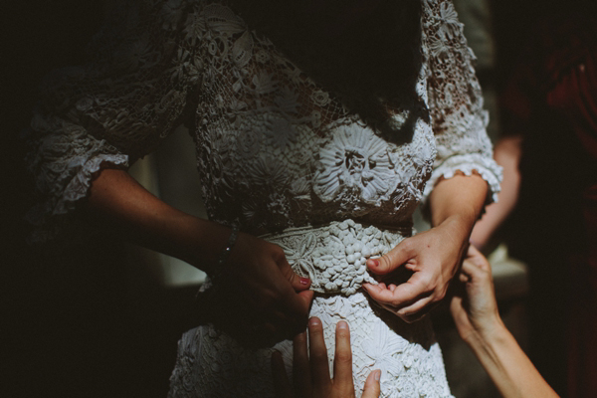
A gripper closing on the scalloped lace cuff located at (468, 169) needs an opening of about 4.3 in.
The maximum extent of the thin bracelet located at (225, 254) is roughly 2.6 in.
Of the thin bracelet located at (225, 254) and the scalloped lace cuff located at (468, 169), the one nearer the lens is the thin bracelet.
